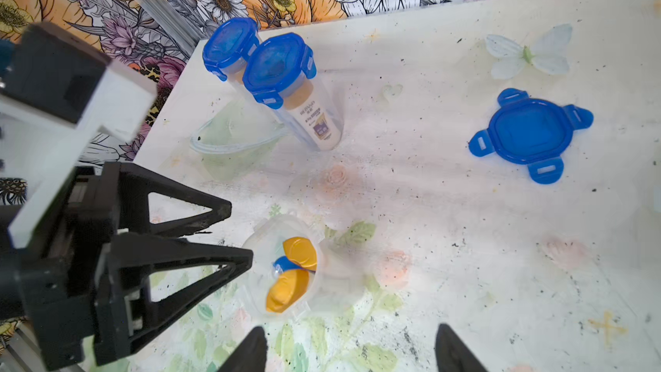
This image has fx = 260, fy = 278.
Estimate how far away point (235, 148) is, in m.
0.491
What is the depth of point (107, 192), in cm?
16.5
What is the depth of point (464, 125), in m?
0.353
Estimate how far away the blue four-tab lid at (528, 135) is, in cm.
32.8
